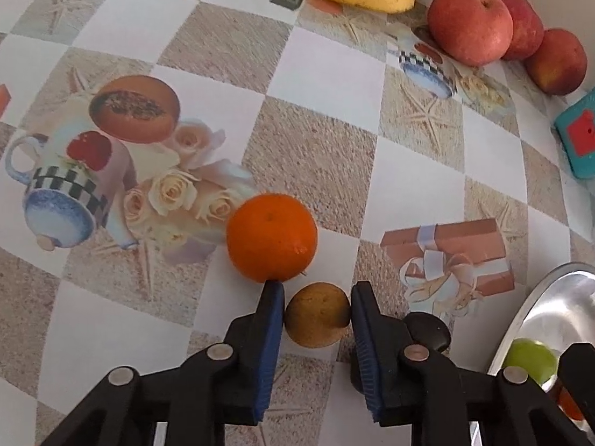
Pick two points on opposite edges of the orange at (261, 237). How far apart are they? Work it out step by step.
Physical size ≈ 3.5 cm
Opposite edges: (226, 239), (317, 235)
Apparent size = √((317 - 226)² + (239 - 235)²) = 91 px
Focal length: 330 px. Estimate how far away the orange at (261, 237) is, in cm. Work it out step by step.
Distance from the camera = focal length · physical size / apparent size = 330 · 3.5 / 91 = 12.7 cm
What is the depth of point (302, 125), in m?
0.170
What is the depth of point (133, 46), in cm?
15.6
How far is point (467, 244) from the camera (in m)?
0.180
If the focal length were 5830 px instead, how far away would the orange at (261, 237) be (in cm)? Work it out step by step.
Distance from the camera = focal length · physical size / apparent size = 5830 · 3.5 / 91 = 224.2 cm
